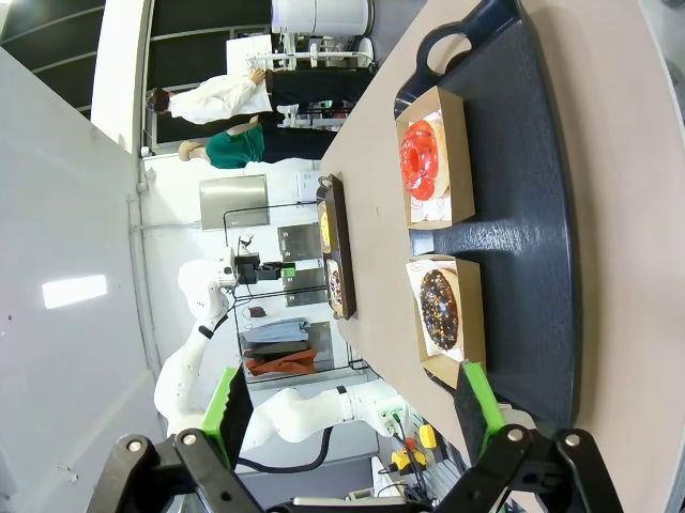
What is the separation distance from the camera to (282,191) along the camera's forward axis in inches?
179.35

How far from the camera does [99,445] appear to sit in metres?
2.432

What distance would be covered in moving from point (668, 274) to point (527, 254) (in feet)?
0.462

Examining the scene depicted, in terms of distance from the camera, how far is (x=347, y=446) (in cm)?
442.9

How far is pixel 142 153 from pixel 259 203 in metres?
1.721

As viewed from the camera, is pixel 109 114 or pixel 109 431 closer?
pixel 109 431

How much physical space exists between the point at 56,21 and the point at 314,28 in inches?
140.75

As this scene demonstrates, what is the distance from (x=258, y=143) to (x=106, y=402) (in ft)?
8.381

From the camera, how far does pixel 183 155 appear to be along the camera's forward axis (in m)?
3.075

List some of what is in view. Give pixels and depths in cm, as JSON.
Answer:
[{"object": "chocolate donut", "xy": [442, 307], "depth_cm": 41.3}, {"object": "red donut", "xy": [420, 158], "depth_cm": 41.6}]

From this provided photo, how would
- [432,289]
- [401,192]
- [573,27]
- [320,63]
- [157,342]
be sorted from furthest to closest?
1. [157,342]
2. [320,63]
3. [401,192]
4. [432,289]
5. [573,27]

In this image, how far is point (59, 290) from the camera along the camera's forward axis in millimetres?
2348

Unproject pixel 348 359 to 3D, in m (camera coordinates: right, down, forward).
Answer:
(0.053, 1.136, 4.625)

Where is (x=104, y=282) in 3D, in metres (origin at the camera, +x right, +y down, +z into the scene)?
(-2.262, 0.156, 3.184)

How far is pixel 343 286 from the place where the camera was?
3.218 ft

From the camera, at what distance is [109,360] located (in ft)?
9.940

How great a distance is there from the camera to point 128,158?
13.322ft

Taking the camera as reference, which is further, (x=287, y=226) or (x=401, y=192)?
(x=287, y=226)
